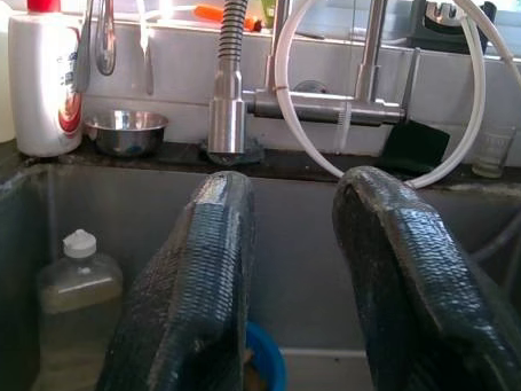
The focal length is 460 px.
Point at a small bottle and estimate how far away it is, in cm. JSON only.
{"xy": [80, 288], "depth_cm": 42.6}
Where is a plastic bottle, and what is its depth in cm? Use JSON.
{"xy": [42, 36], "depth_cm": 41.2}
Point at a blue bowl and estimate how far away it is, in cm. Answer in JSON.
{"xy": [268, 362], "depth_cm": 46.2}
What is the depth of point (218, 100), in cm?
27.6
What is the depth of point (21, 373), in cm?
40.6
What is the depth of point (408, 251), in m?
0.066
